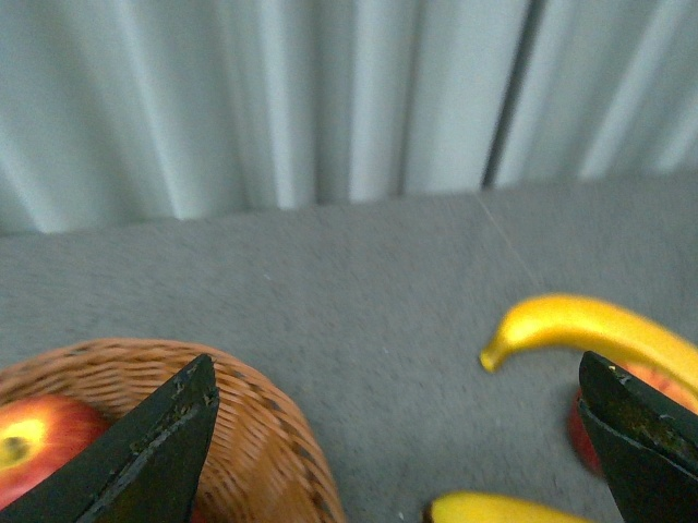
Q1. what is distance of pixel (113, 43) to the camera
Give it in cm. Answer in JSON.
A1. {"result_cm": 35.9}

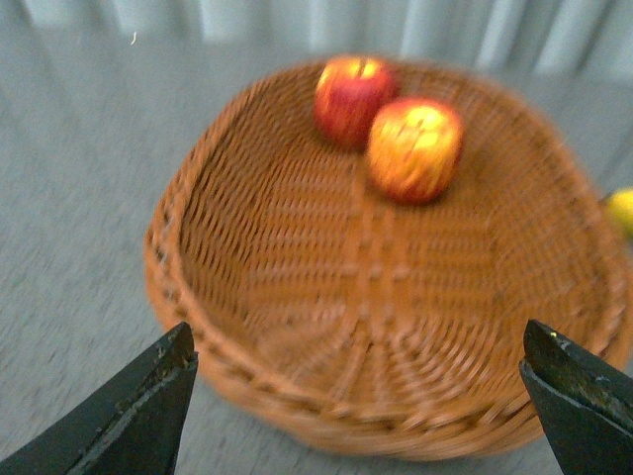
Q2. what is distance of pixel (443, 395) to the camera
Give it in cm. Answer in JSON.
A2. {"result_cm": 19.7}

